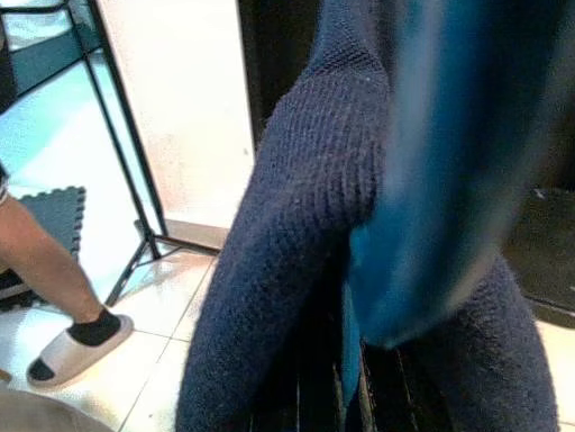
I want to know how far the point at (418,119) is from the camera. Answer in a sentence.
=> The distance from the camera to the point at (418,119) is 6.3 centimeters.
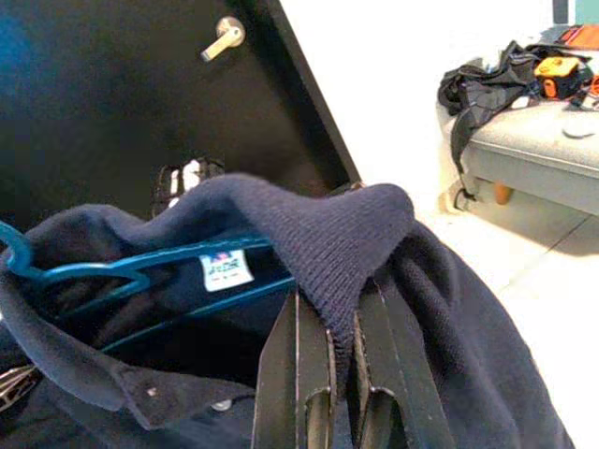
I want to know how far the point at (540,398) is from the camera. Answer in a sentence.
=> The distance from the camera to the point at (540,398) is 14.0 centimeters.
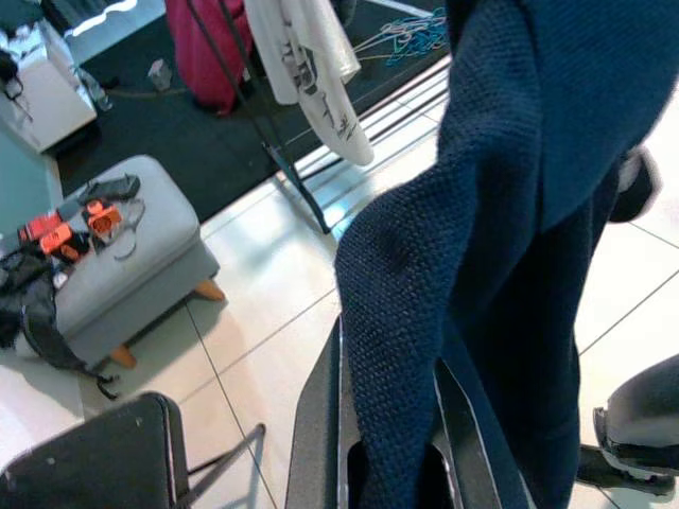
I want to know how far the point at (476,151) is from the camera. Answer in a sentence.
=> The distance from the camera to the point at (476,151) is 6.7 centimeters.
